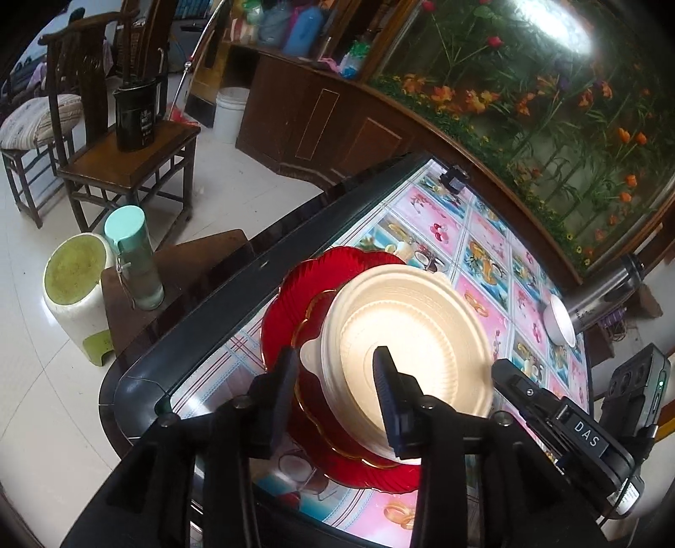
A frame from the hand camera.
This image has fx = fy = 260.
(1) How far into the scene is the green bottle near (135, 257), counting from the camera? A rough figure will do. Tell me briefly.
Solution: Estimated at 28 centimeters.
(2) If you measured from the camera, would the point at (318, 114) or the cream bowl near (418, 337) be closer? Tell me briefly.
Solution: Going with the cream bowl near (418, 337).
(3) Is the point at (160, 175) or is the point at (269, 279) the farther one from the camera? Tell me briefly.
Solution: The point at (160, 175) is farther.
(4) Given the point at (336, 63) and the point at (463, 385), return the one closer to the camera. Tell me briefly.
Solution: The nearer one is the point at (463, 385).
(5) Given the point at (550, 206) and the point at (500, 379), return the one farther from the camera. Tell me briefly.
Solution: It's the point at (550, 206).
